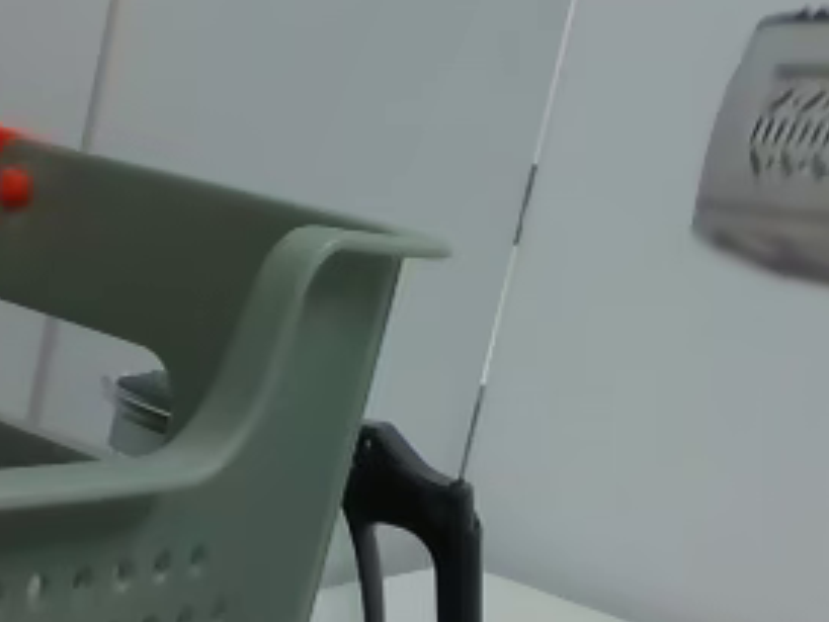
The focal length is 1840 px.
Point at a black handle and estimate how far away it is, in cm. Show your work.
Pixel: (399, 490)
Opposite edges: (362, 599), (481, 599)
Span in pixels = 481 - 362 = 119 px
Physical span ≈ 3.9 cm
Distance = focal length × physical span / span in pixels = 1840 × 3.9 / 119 = 60.3 cm
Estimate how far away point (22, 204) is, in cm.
41.1
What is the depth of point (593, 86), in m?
0.938
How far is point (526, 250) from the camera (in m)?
0.958
